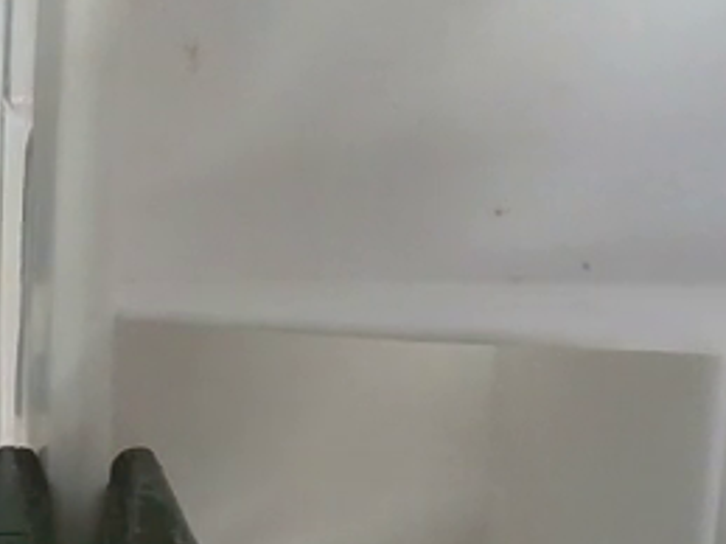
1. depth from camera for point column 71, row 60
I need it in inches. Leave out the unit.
5.2
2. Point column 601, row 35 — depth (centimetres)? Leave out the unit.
24.6
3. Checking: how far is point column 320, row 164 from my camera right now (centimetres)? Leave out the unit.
23.1
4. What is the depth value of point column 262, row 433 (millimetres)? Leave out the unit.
232
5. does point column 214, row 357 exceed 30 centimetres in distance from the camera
No.
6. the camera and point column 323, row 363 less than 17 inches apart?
Yes.
